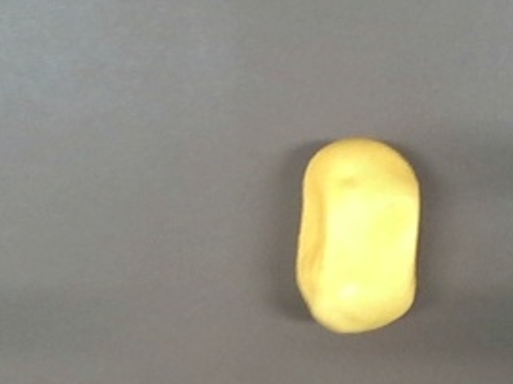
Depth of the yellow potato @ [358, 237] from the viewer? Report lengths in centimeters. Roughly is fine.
32
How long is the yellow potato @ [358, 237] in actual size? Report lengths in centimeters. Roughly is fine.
9
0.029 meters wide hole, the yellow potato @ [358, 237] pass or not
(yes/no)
No.
